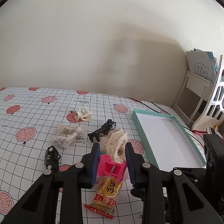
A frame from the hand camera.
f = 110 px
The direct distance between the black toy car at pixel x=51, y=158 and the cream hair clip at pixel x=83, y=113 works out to 194 mm.
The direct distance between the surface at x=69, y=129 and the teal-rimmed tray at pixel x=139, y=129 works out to 220 mm.
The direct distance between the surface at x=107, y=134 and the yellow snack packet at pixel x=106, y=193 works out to 146 mm.
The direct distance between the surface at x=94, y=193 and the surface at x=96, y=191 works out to 19 mm.
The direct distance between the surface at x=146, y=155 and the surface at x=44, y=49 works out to 697 mm.
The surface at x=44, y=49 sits 431 mm from the camera.
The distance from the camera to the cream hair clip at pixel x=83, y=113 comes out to 345 mm.
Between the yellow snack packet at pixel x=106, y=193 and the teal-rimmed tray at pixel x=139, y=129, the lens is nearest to the yellow snack packet.
